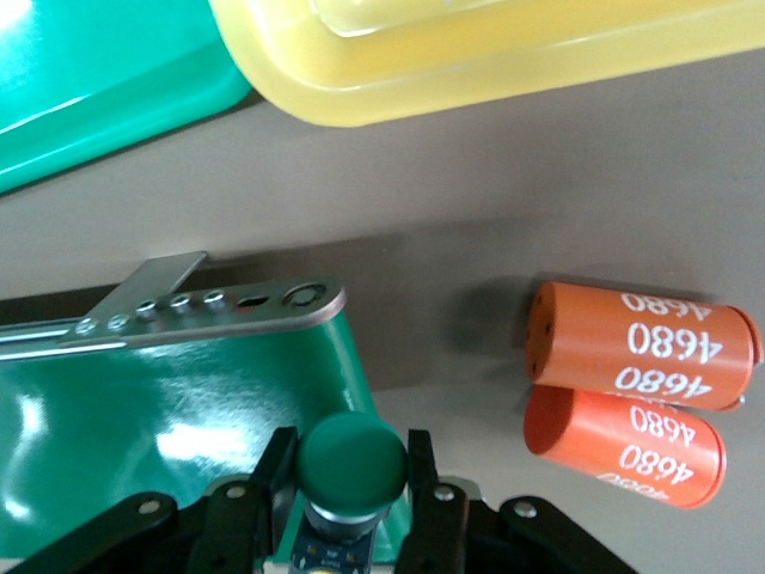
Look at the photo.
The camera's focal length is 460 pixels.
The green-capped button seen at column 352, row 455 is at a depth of 14 cm.
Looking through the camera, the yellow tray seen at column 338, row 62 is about 16 cm away.
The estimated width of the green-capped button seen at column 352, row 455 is 3 cm.
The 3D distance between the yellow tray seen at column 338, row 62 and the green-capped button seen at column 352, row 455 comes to 13 cm.
